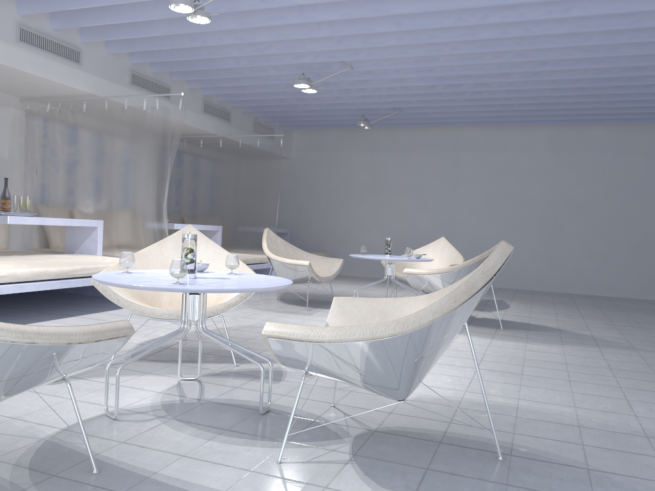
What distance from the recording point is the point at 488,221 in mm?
8951

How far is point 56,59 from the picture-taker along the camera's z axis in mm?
5199

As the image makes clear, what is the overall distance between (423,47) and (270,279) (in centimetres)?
363

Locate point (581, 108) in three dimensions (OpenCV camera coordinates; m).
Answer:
(3.32, -1.79, 7.42)

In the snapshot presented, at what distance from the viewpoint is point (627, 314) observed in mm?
6243

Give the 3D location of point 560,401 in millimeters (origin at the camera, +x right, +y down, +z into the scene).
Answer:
(1113, 749, 2716)

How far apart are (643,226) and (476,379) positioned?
6.43 metres

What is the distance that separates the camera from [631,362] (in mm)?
3702

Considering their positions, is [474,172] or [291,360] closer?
[291,360]

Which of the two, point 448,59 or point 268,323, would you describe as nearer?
point 268,323

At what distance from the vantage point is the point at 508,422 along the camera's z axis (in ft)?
7.76

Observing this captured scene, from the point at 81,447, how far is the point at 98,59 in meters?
4.79

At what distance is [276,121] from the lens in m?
9.36

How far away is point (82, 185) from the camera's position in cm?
576

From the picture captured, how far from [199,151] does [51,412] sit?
235 inches

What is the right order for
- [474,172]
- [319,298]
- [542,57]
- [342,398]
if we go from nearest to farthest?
[342,398] < [542,57] < [319,298] < [474,172]

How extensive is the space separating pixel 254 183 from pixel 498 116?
362 centimetres

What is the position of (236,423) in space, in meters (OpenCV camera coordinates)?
(-0.35, 0.69, 2.19)

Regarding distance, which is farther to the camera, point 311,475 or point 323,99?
point 323,99

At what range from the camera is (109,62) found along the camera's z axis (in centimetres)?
582

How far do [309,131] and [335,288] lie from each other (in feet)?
11.8

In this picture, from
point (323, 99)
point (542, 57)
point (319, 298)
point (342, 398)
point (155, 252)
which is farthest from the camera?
point (323, 99)

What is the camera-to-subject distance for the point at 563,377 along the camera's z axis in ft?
10.5
